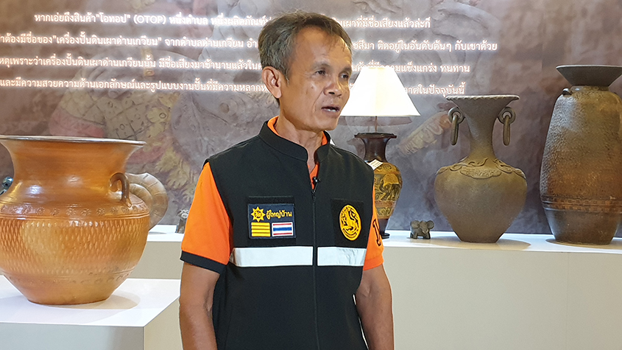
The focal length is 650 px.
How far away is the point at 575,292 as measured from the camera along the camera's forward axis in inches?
122

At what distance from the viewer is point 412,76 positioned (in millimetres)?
3900

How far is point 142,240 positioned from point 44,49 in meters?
2.56

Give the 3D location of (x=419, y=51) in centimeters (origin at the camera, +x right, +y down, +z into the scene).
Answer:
(64, -74, 389)

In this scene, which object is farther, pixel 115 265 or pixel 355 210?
pixel 115 265

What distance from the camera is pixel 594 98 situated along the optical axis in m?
3.43

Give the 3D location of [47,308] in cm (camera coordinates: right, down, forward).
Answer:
(-72, 36, 179)

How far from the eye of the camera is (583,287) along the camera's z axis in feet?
10.1

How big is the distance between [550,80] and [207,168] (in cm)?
296

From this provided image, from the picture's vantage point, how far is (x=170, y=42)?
395 centimetres

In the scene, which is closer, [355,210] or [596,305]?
[355,210]

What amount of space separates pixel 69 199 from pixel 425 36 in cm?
265

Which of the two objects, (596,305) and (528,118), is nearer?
(596,305)

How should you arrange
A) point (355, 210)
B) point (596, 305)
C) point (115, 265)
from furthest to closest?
point (596, 305) → point (115, 265) → point (355, 210)

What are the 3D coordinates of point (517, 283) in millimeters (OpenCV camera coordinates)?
(988, 519, 3135)

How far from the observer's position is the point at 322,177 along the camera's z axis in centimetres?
150

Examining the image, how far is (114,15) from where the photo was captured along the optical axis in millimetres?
3971

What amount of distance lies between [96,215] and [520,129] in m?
2.81

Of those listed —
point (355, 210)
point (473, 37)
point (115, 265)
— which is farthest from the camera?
point (473, 37)

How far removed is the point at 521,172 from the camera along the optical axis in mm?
3457

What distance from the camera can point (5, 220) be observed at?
176 centimetres

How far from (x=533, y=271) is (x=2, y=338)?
7.77 feet

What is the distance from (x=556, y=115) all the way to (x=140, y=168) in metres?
2.43
